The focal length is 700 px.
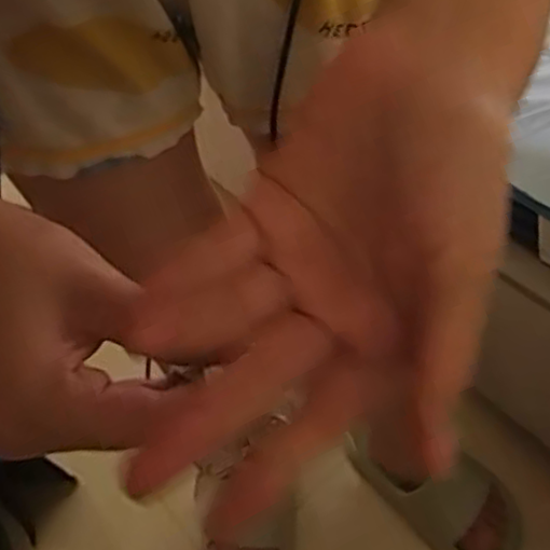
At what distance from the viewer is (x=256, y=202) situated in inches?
8.44

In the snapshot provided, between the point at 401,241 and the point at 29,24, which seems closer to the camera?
the point at 401,241

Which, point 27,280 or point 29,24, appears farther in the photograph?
point 29,24

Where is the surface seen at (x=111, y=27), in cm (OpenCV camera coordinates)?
(-10.2, -15.5, 43.1)

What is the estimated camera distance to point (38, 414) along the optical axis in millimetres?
224

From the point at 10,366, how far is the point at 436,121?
14.4cm

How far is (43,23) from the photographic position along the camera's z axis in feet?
1.346

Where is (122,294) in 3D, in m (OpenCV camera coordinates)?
(-0.050, 0.005, 0.248)

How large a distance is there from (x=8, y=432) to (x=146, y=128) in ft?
1.017

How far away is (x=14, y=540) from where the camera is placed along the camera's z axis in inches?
38.23

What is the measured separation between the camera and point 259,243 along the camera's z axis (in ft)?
0.693

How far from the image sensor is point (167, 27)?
44.8 centimetres

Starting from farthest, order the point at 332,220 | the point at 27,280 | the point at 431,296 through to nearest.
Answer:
the point at 27,280 > the point at 332,220 > the point at 431,296

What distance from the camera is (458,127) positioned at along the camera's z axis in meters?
0.188

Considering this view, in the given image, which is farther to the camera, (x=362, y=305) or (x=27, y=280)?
(x=27, y=280)

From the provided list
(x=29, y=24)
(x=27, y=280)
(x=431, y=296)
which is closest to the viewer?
(x=431, y=296)

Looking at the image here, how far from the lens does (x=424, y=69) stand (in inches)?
7.72

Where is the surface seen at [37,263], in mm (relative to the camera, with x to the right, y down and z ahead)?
(-75, -6, 239)

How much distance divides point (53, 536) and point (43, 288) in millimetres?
860

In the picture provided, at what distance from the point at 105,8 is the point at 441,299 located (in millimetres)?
325

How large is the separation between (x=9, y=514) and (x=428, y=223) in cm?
91.3

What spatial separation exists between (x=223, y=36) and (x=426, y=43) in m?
0.280

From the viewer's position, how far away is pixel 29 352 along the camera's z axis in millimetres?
229
